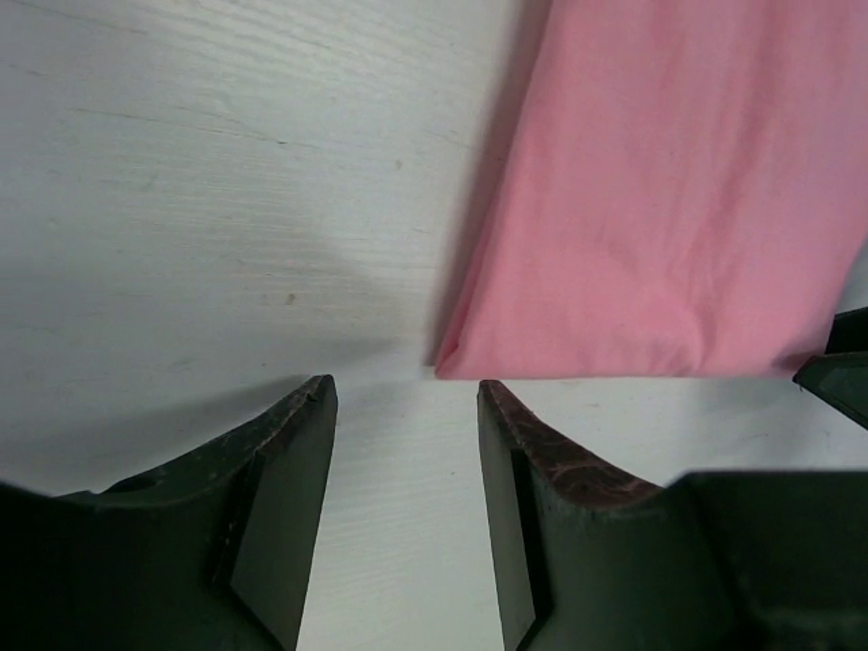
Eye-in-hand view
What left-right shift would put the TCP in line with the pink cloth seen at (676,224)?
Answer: 9.9cm right
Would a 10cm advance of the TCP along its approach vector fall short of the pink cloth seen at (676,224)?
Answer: no
